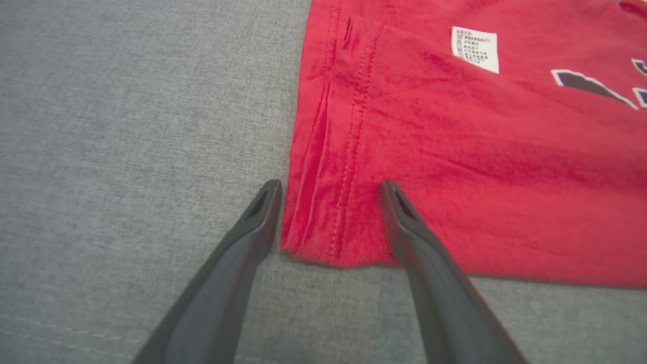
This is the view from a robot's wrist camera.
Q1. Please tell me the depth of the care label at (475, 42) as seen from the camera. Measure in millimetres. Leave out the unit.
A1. 137

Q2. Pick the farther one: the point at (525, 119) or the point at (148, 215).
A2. point at (525, 119)

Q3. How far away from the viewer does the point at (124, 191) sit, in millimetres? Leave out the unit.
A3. 97

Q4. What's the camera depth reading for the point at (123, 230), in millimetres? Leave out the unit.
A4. 92

